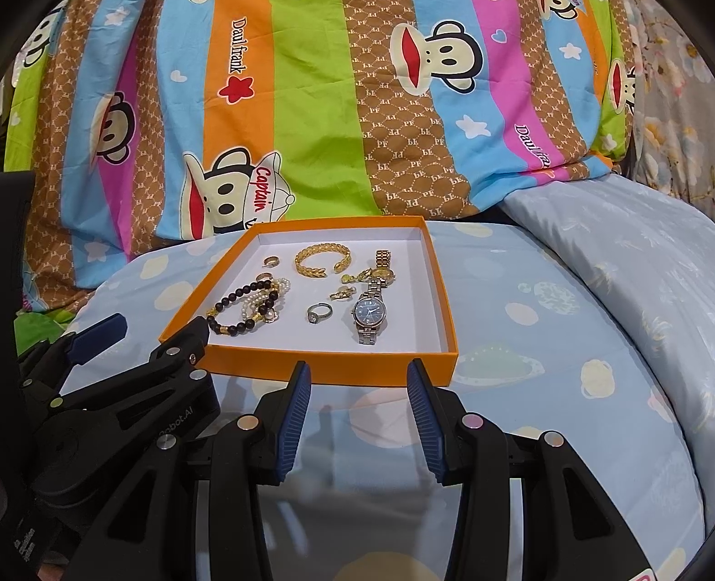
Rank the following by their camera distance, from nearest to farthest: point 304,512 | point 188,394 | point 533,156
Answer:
point 188,394
point 304,512
point 533,156

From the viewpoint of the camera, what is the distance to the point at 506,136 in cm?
42.8

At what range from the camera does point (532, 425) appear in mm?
131

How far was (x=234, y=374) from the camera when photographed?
7.02 inches

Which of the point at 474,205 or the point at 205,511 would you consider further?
the point at 474,205

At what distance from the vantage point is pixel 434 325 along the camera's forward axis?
20.9 cm

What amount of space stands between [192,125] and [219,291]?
35.6 cm

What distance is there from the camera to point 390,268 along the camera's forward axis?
0.28m

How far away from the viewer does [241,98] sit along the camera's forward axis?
1.291 ft

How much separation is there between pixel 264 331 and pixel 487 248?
255 mm

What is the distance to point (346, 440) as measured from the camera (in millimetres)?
141

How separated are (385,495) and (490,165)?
448mm

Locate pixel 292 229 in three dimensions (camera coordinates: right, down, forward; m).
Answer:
(-0.079, -0.075, 0.334)

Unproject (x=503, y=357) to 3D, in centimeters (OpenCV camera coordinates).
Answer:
(10.3, 4.6, 17.6)

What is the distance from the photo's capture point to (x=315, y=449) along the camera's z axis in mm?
137

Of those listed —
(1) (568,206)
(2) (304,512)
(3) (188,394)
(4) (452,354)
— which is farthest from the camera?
(1) (568,206)

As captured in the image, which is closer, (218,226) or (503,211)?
(503,211)

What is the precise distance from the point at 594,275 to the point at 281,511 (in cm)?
31.7

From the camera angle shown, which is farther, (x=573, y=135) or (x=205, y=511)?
(x=573, y=135)

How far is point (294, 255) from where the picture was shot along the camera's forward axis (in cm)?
31.7

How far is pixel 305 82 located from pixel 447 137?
0.893ft

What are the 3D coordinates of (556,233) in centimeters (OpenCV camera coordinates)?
(23.1, -6.8, 26.6)

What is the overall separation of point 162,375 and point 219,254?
28.2 cm
